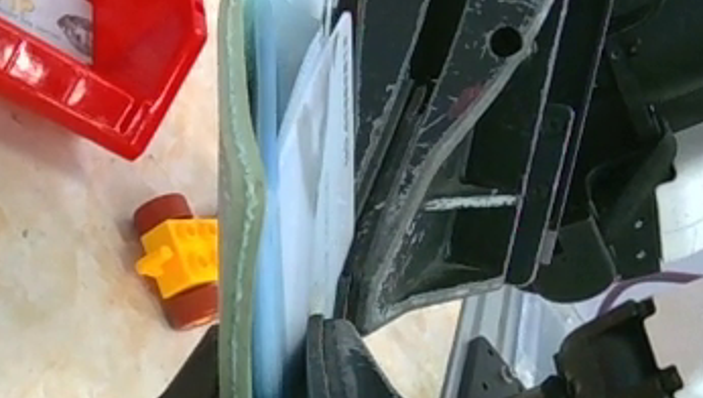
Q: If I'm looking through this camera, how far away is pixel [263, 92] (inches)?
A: Approx. 4.6 in
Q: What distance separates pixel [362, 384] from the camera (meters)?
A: Approx. 0.109 m
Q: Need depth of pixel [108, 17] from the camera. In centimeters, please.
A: Approx. 45.1 cm
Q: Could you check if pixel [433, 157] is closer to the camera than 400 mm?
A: Yes
